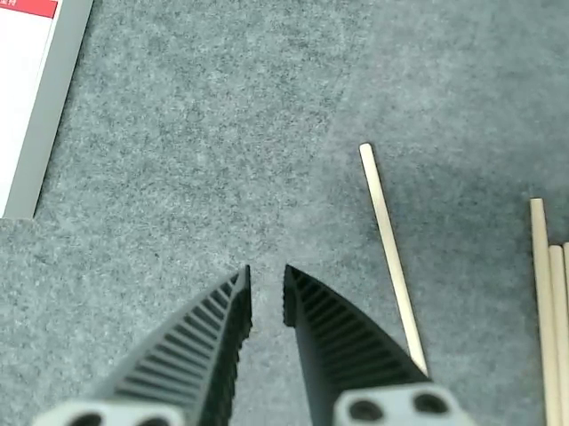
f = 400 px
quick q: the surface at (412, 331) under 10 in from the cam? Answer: yes
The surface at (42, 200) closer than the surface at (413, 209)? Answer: no
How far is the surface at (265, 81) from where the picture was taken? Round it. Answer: 8 in
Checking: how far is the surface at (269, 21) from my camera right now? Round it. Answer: 8 in
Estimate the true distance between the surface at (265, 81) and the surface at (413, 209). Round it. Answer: 4 in
